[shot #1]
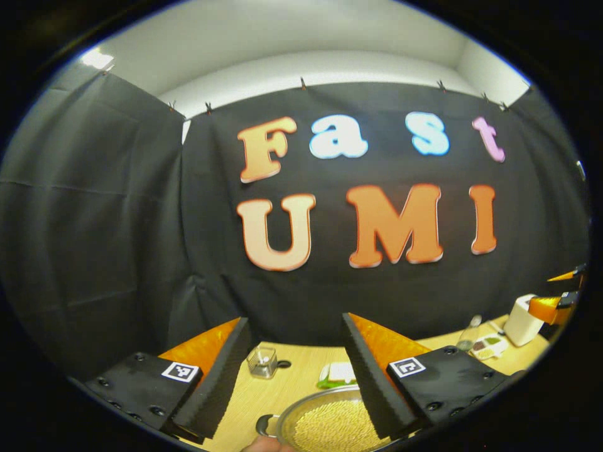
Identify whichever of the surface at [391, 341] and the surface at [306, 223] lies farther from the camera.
the surface at [306, 223]
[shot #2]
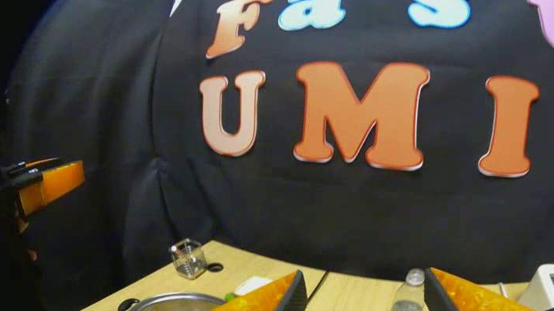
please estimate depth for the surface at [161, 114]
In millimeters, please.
794 mm
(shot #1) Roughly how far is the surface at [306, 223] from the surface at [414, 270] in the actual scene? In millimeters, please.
406 mm
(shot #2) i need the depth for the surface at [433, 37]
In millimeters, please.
401 mm
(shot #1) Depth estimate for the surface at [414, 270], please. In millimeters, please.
566 mm
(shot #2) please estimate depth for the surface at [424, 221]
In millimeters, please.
470 mm
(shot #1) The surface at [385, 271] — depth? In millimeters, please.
590 mm
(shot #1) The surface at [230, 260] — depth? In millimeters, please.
732 mm
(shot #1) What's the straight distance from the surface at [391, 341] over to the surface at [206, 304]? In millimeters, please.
888 mm
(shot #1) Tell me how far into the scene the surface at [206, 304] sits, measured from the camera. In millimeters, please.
758 mm
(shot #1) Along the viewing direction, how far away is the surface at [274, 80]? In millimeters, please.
801 mm
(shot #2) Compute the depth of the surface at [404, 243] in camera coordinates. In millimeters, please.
501 mm
